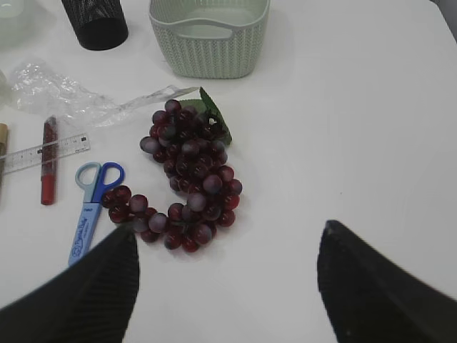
Question: How far is the grape @ [187, 179] from where the fingertips are? Answer in a sentence.
Answer: The fingertips are 23.4 cm from the grape @ [187, 179].

